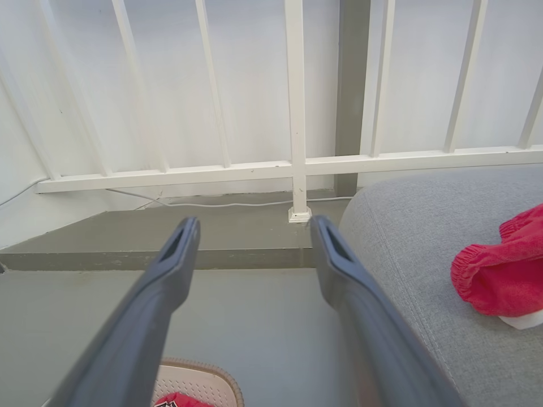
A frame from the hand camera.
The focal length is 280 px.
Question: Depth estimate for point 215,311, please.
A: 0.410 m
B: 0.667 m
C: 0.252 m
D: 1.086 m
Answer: B: 0.667 m

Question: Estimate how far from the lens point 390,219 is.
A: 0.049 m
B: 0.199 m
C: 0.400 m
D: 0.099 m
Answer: C: 0.400 m

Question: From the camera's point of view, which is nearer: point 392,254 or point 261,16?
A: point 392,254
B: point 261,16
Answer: A: point 392,254

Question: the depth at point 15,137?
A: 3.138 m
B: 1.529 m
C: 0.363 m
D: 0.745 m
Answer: D: 0.745 m

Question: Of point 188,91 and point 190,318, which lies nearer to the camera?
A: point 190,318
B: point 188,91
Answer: A: point 190,318

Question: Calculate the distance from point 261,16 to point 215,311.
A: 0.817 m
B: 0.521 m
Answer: A: 0.817 m

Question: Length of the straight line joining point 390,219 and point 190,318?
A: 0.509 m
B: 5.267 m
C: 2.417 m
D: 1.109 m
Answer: A: 0.509 m

